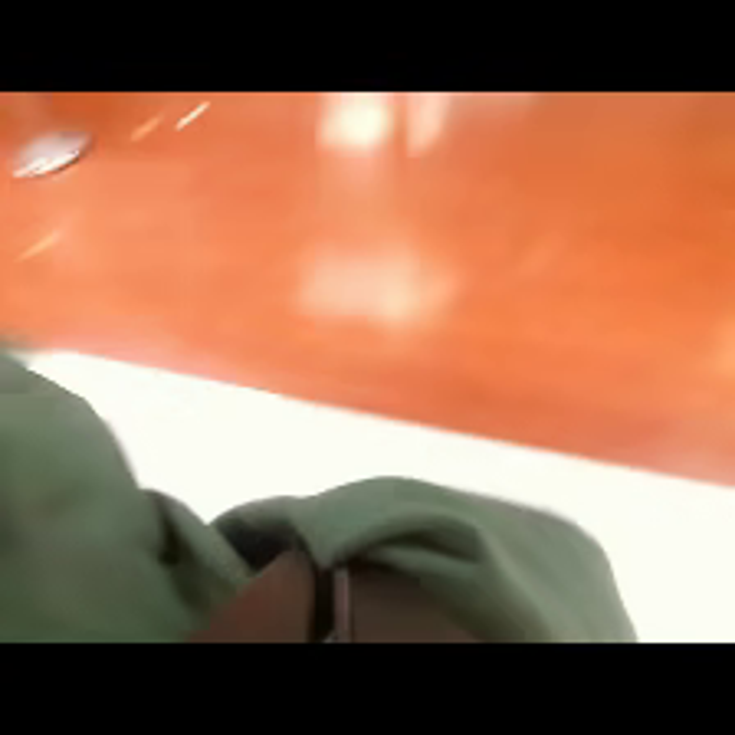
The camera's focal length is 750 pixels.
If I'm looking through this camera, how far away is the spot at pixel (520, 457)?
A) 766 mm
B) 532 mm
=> A)
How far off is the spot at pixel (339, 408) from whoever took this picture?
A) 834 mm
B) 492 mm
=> A)
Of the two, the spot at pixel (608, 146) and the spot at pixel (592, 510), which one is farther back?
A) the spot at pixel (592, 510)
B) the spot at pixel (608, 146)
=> A)
